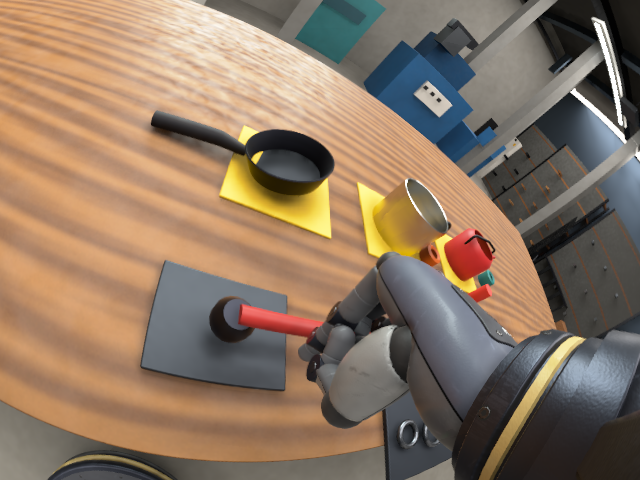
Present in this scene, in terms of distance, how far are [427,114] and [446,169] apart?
4.03 metres

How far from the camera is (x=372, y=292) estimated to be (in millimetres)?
143

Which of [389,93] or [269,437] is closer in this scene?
[269,437]

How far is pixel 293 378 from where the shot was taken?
239 mm

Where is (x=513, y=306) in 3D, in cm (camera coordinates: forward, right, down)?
(76.5, 68.4, 23.5)

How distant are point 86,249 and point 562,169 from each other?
817.5 cm

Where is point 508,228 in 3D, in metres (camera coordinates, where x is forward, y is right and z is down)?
(1.440, 1.208, -0.074)

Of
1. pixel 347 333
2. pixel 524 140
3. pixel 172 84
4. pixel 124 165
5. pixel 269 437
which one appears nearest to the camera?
pixel 347 333

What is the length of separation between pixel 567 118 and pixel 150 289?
9880 mm

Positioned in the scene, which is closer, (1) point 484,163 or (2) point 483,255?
(2) point 483,255

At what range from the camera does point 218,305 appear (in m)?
0.19

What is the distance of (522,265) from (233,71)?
1.60m

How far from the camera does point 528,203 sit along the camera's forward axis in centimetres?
560.3

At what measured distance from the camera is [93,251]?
18.2cm

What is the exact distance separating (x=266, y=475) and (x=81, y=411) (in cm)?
103.6

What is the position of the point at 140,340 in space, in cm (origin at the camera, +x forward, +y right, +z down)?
(17.6, -14.6, 8.2)

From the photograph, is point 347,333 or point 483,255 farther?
point 483,255

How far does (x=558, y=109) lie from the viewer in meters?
5.44

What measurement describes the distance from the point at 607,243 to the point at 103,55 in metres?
7.42

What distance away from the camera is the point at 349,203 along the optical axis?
1.474 feet

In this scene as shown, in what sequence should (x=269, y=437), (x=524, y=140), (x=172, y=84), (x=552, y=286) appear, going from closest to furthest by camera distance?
(x=269, y=437) < (x=172, y=84) < (x=552, y=286) < (x=524, y=140)

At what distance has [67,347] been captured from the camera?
0.13 meters

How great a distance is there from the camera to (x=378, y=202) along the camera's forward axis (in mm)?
501
